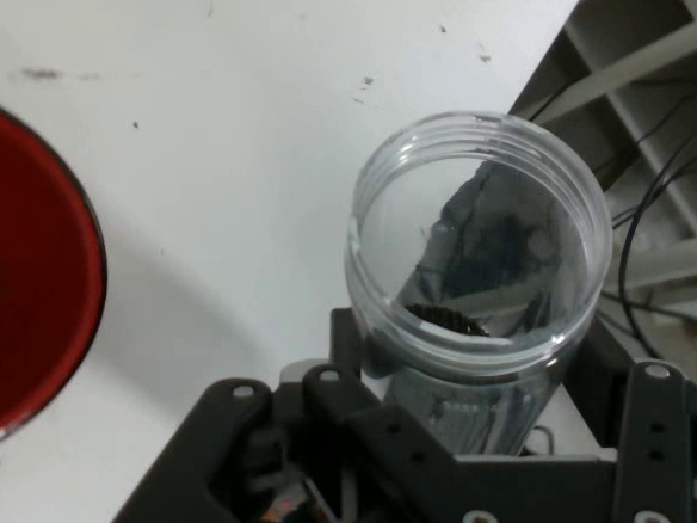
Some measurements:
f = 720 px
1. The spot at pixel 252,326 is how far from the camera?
~41.7 cm
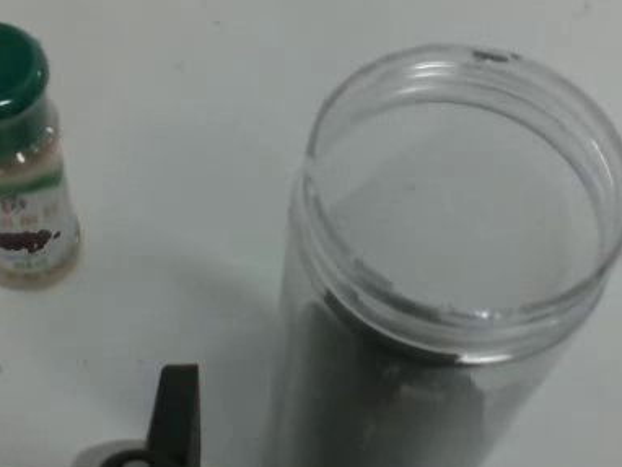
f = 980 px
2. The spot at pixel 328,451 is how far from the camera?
~23.7 cm
